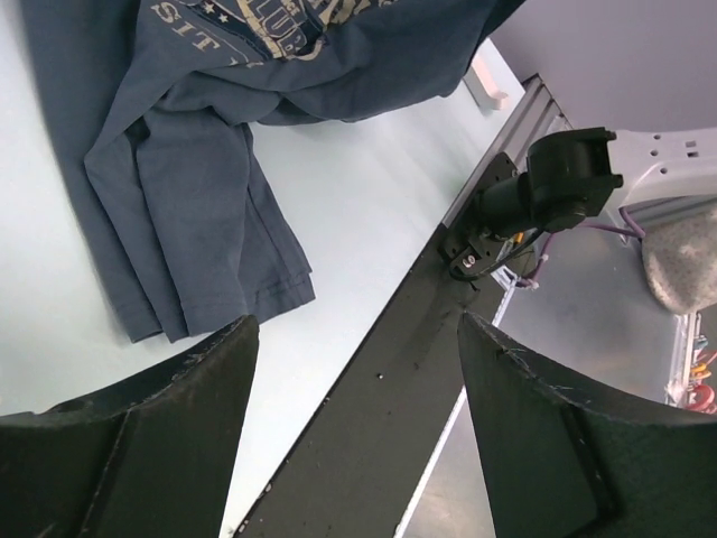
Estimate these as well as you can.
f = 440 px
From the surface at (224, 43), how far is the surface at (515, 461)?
320 millimeters.

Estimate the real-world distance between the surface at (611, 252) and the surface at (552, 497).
724 millimeters.

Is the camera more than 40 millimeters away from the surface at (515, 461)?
Yes.

